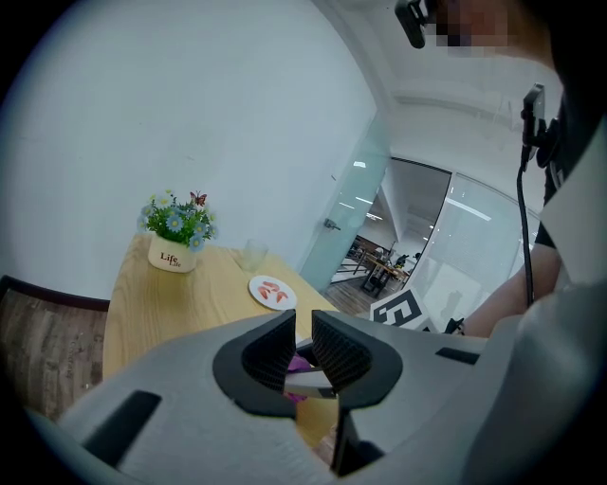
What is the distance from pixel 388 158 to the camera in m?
1.725

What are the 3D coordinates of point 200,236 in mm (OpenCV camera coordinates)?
(-224, -8, 269)

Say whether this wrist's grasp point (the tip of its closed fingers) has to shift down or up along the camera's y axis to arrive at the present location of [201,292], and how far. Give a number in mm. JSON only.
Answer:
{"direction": "down", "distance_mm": 65}

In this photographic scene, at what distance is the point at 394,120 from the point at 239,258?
2.897m

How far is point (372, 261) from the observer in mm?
3391

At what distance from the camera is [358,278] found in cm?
391.2

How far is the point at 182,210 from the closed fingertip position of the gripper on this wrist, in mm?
330

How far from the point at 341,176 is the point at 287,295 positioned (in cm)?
123.8

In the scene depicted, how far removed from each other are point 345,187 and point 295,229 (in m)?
0.688

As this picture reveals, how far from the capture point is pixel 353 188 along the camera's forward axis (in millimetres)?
1464

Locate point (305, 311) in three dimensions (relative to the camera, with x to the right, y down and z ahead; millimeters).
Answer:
(3, 214, 405)

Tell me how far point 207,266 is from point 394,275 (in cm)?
385.4

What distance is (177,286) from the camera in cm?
24.4

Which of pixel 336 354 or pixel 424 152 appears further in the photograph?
pixel 424 152

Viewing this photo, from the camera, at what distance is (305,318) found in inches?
14.60

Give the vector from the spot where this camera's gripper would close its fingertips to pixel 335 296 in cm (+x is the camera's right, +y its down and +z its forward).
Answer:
(52.1, 92.0, 225.6)

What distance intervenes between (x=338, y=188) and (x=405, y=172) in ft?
5.297

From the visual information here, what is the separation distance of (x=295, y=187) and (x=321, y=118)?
567mm

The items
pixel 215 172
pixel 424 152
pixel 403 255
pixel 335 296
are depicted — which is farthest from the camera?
pixel 403 255

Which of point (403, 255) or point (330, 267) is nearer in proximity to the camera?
point (330, 267)

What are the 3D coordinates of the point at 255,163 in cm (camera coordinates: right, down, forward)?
(-28.5, -44.7, 75.0)

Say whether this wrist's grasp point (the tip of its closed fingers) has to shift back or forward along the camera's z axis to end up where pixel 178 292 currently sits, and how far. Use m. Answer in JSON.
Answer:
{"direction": "forward", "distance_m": 0.123}

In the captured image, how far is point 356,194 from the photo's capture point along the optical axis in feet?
5.059

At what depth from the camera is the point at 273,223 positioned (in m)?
1.020

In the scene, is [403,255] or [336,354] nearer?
[336,354]

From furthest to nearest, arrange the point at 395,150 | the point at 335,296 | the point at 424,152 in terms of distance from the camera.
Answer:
the point at 335,296 > the point at 395,150 > the point at 424,152

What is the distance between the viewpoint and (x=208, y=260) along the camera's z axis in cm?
39.5
